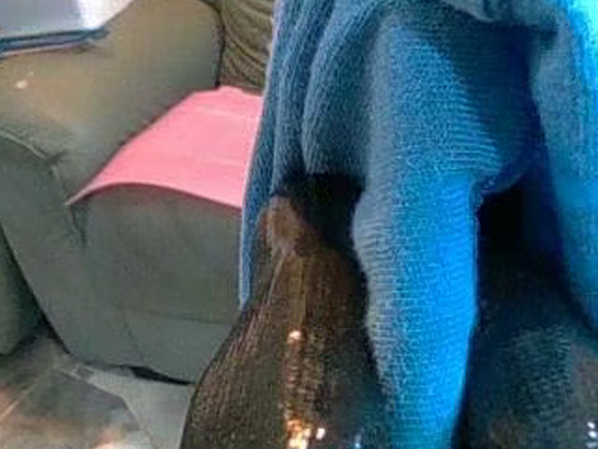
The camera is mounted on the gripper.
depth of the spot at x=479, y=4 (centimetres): 6.1
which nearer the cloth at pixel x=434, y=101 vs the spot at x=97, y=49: cloth at pixel x=434, y=101
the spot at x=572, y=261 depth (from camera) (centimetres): 7.0
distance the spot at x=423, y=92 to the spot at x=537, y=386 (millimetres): 26
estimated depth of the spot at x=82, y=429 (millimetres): 1257
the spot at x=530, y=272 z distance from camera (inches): 2.8
